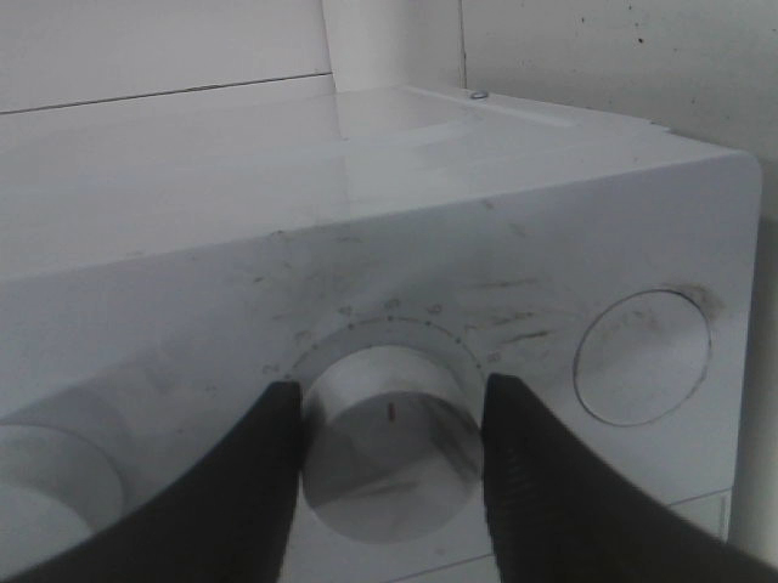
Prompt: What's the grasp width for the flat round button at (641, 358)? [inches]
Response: 1.4 in

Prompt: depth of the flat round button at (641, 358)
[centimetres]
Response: 14.4 cm

